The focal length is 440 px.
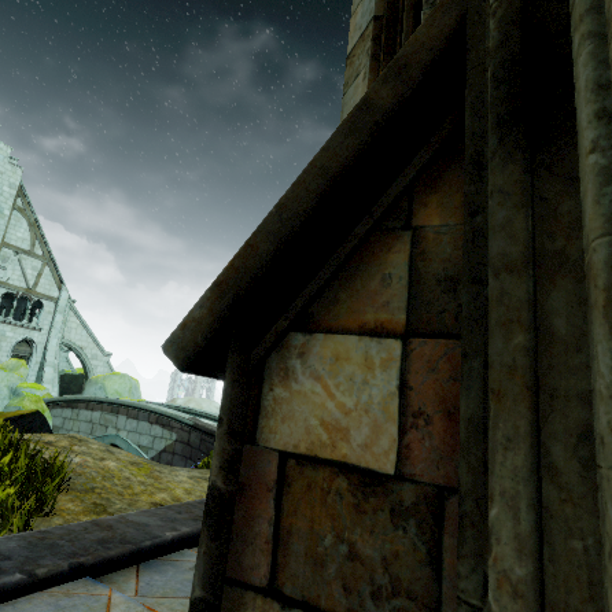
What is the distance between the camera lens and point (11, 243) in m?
25.1

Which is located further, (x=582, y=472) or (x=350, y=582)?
(x=350, y=582)

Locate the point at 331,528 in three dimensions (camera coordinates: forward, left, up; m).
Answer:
(1.05, -0.05, -0.51)

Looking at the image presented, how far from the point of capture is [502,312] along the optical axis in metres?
0.74

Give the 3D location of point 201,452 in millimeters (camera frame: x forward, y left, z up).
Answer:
(16543, 4041, -5470)

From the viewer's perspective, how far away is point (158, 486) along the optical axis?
5881 millimetres

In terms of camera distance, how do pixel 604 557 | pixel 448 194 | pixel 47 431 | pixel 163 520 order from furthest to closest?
1. pixel 47 431
2. pixel 163 520
3. pixel 448 194
4. pixel 604 557

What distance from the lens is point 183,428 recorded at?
17.1 metres

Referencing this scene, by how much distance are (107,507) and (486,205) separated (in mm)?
5182

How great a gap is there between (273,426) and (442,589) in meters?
0.49

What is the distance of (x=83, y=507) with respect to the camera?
4.55 metres

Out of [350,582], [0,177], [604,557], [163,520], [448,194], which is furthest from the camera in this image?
[0,177]

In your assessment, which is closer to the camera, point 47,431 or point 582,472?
point 582,472

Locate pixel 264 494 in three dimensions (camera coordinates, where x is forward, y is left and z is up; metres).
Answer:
(1.13, 0.11, -0.47)

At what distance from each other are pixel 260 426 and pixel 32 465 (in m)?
4.41

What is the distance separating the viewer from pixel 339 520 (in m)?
1.05

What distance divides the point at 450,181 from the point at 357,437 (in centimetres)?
67

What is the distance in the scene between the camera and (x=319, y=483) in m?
1.09

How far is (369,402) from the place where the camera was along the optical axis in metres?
1.09

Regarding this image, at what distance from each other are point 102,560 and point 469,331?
3130mm

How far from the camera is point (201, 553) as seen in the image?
1.10 meters

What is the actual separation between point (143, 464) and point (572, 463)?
689cm

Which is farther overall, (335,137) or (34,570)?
(34,570)
